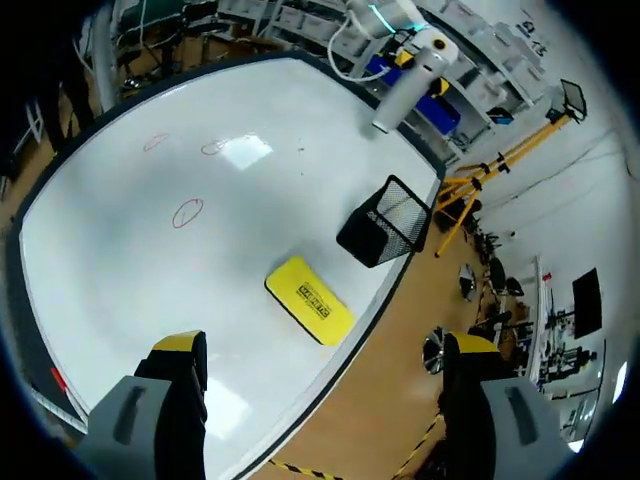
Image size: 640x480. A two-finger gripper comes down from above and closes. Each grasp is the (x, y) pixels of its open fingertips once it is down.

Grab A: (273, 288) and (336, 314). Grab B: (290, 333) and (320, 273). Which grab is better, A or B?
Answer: B

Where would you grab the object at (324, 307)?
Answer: [[286, 324], [327, 285]]

